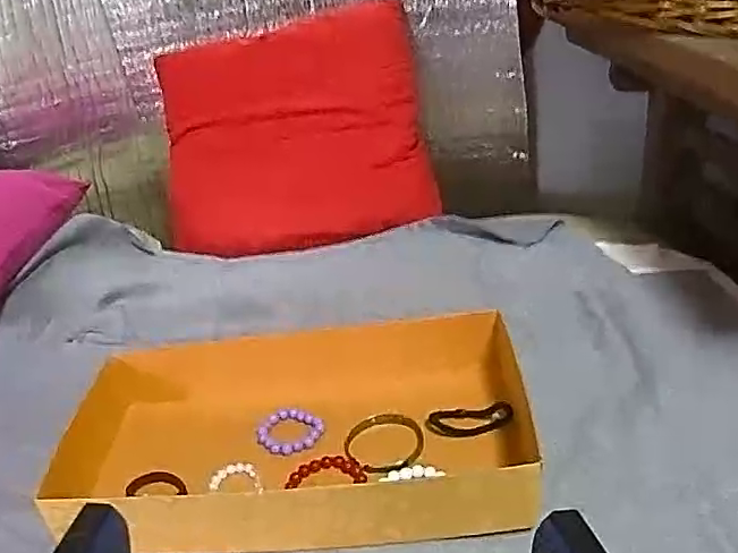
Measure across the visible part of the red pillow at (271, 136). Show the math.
Physical span ≈ 39.8 cm
Endpoints: (168, 156), (420, 109)
Span in the image = √((420 − 168)² + (156 − 109)²) = 256 px
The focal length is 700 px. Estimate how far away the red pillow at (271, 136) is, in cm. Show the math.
Depth = focal length × physical span ÷ span in the image = 700 × 39.8 ÷ 256 = 108.8 cm
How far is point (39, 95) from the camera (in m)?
1.124
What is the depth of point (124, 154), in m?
1.198
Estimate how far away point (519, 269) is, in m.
0.770
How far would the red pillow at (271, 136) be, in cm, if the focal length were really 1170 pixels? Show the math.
Depth = focal length × physical span ÷ span in the image = 1170 × 39.8 ÷ 256 = 181.9 cm
